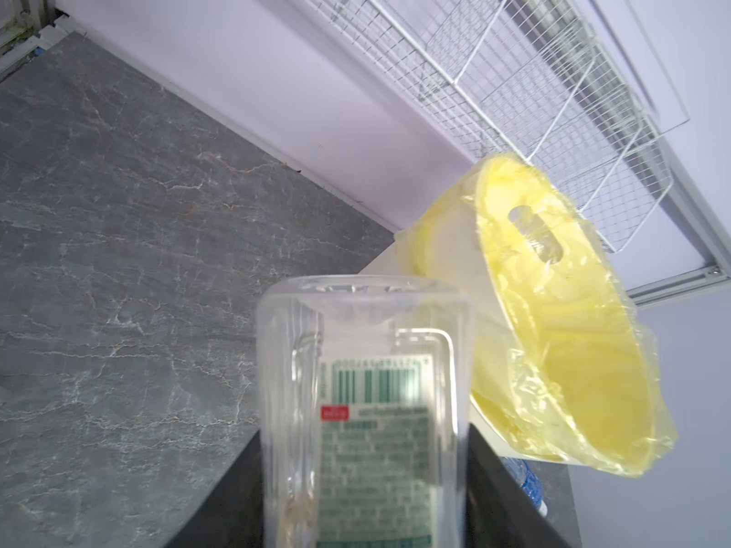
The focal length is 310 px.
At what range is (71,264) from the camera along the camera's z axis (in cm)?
31.1

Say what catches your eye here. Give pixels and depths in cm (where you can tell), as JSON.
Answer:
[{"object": "clear bottle", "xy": [364, 403]}, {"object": "loose liner", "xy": [580, 380], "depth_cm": 34.8}]

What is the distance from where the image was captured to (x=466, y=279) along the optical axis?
0.692 ft

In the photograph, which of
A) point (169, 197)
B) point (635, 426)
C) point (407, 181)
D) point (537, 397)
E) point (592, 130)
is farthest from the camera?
point (407, 181)

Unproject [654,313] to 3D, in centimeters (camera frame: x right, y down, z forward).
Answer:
(65.4, 8.2, 71.1)

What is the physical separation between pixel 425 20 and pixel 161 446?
0.541 metres

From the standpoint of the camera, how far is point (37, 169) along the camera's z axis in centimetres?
32.2

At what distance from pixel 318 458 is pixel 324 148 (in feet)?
1.779

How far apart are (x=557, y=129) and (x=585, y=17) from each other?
5.67 inches

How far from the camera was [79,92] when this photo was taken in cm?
37.4

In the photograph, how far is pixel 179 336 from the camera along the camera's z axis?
34.5 centimetres

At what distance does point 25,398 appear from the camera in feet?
0.855

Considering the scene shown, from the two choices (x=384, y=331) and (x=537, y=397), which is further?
(x=537, y=397)

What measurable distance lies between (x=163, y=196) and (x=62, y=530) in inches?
12.66

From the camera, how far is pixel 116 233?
34.4cm

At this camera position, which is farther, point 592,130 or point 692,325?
point 692,325

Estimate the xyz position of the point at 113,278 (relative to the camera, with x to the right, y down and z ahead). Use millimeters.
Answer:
(-272, 4, 328)

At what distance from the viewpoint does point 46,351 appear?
0.278 meters
